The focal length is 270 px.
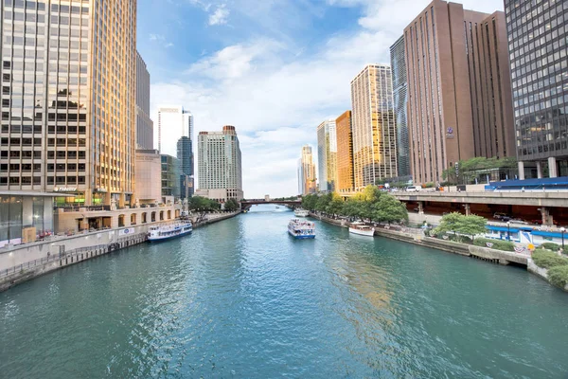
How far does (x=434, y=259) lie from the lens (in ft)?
162

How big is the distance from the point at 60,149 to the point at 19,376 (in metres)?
79.7

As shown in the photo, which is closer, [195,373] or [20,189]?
[195,373]

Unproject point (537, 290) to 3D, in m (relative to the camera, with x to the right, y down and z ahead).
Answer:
(30.43, 12.12, 31.88)

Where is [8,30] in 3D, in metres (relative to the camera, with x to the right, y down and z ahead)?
(-78.15, -45.06, 75.38)

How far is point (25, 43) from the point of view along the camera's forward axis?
76625 mm

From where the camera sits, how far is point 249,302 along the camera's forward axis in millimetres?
32312

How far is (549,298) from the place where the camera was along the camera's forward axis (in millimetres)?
29344

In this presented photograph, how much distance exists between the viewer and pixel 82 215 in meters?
70.9

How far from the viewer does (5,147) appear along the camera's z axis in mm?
75188

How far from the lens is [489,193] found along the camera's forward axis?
65.3 m

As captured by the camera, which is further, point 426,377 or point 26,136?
point 26,136

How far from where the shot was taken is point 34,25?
77375mm

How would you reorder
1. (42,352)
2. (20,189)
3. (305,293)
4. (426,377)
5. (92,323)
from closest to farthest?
(426,377)
(42,352)
(92,323)
(305,293)
(20,189)

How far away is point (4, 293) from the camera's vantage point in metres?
35.1

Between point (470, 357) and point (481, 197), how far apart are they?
60941mm

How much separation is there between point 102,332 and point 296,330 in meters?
18.5

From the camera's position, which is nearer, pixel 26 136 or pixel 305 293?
pixel 305 293

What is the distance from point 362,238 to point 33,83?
104917mm

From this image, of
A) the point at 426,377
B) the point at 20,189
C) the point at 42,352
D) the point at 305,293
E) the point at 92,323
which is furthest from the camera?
the point at 20,189

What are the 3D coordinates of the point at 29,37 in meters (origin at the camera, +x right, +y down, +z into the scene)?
(-73.79, -44.11, 77.00)

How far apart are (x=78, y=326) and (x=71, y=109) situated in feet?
255

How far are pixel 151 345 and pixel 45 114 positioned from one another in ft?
287
